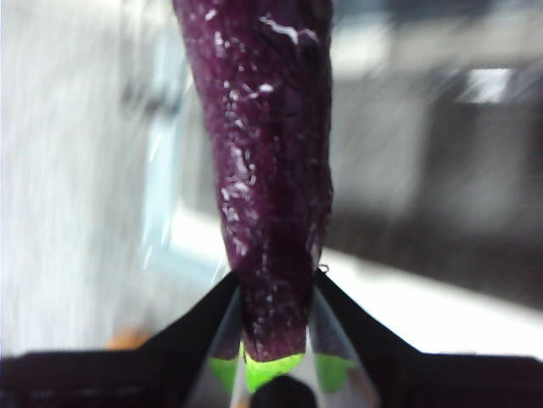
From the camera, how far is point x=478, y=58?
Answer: Around 17.9 cm
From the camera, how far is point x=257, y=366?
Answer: Around 12.6 cm
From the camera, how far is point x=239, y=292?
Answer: Around 11.1 cm
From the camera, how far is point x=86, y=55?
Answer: Around 39.8 cm
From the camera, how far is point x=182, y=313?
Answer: Around 32.7 cm
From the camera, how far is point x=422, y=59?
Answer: Around 19.4 cm
